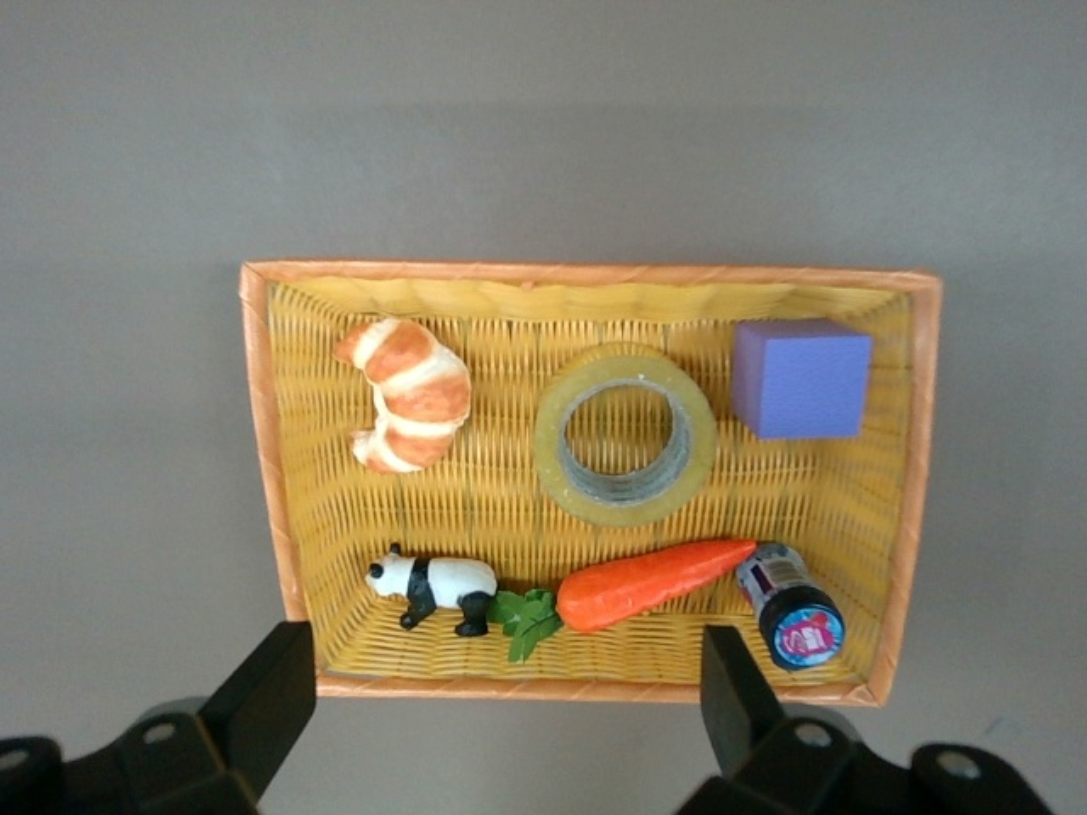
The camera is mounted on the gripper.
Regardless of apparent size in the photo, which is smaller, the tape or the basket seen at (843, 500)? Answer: the tape
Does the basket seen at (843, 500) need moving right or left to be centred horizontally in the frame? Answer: left
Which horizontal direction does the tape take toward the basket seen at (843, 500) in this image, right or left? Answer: right
